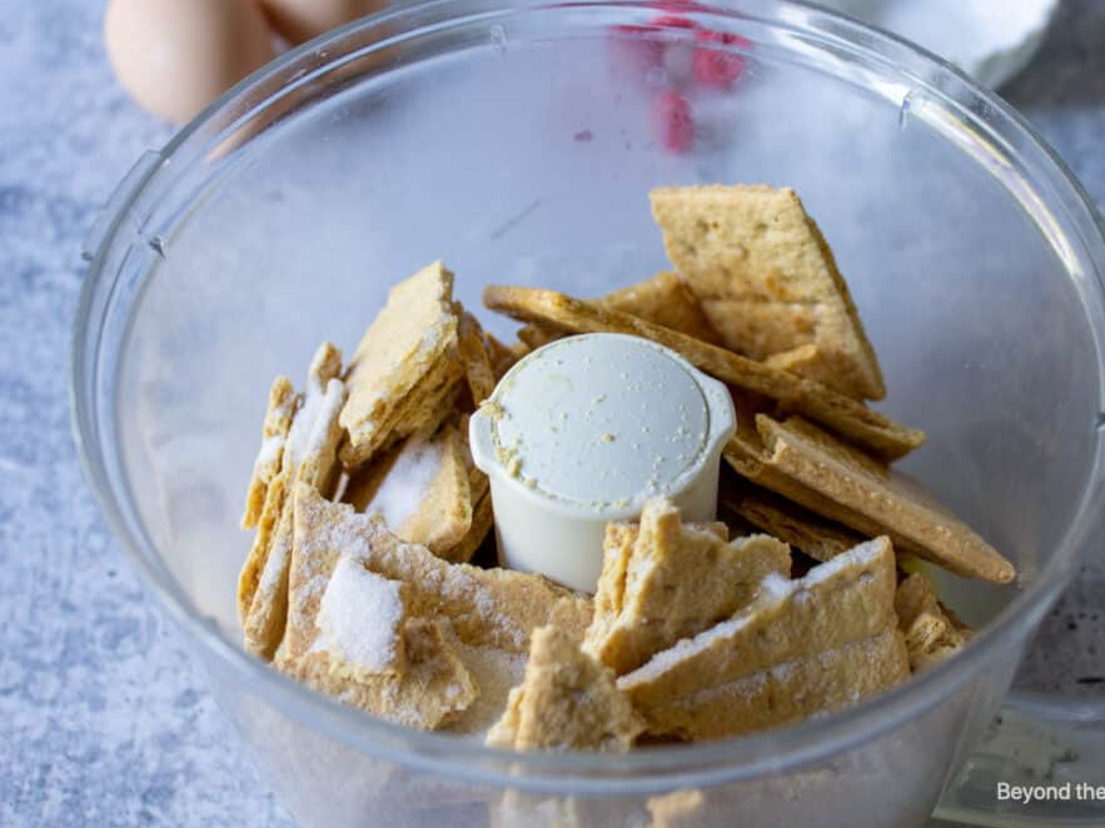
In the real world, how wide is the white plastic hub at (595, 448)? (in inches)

1.9 in

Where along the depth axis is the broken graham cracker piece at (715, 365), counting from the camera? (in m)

0.446 m

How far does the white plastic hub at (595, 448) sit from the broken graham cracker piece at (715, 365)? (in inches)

1.6 in

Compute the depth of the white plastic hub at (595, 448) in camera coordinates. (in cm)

41.9 cm

